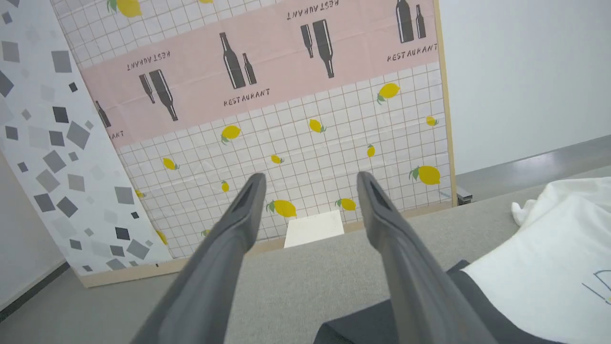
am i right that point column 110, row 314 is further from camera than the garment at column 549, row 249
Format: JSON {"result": true}
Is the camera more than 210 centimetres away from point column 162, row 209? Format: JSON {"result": false}
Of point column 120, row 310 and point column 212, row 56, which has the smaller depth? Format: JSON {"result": "point column 212, row 56"}
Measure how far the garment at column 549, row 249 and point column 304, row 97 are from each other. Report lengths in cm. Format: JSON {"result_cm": 75.9}
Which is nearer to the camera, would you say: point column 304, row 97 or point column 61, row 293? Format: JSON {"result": "point column 304, row 97"}
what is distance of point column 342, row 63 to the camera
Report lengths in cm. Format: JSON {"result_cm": 83.8}
